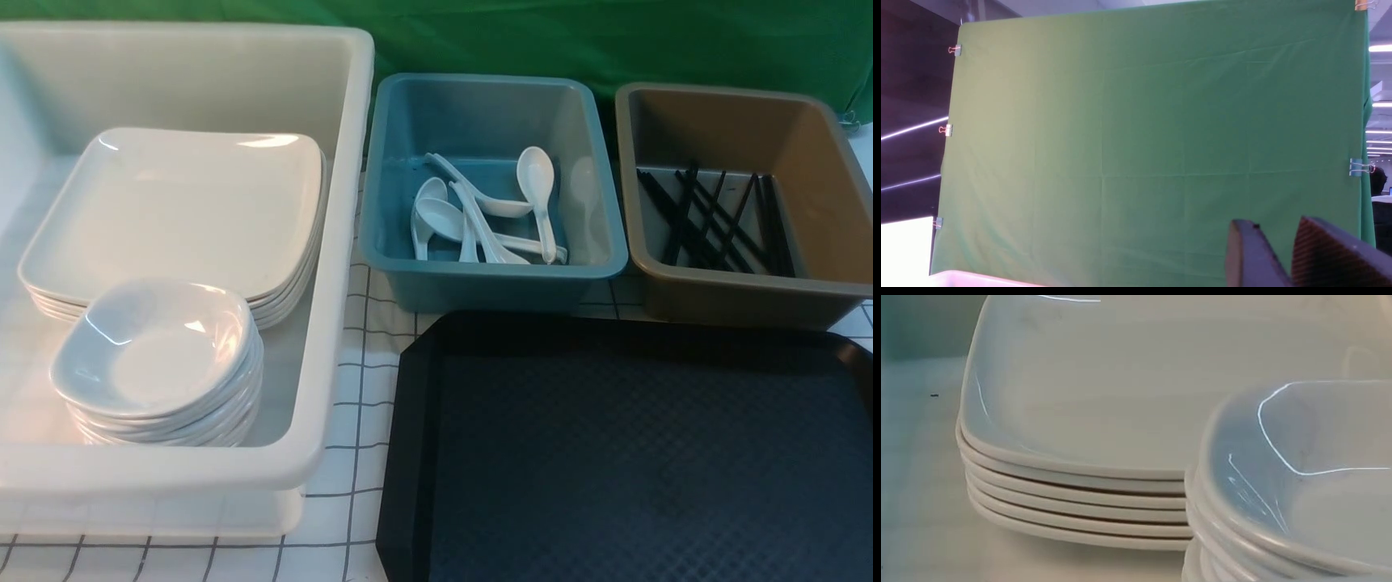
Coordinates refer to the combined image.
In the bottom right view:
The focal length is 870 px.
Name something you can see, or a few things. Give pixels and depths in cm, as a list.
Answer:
- plates [1135,379]: 46.2 cm

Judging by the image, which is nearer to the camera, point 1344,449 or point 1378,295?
point 1344,449

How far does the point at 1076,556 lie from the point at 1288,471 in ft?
0.414

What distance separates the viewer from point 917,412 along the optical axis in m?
0.538

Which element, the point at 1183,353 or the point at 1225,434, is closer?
the point at 1225,434

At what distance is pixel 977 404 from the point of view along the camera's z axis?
410mm

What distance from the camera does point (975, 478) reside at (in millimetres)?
374

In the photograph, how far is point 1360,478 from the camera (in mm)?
311

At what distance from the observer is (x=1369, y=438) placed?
32.1cm

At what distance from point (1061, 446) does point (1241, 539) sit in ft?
0.537

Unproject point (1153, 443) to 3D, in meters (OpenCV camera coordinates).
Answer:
(0.008, 0.002, 0.403)

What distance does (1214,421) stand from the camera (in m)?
0.302

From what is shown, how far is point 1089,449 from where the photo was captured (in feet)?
1.297

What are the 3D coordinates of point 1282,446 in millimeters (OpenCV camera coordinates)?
(50, 3, 313)

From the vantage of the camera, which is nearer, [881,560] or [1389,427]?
[1389,427]

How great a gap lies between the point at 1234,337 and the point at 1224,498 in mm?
257

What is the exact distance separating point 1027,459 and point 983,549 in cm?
7.1

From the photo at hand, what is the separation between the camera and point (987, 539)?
41.3 cm
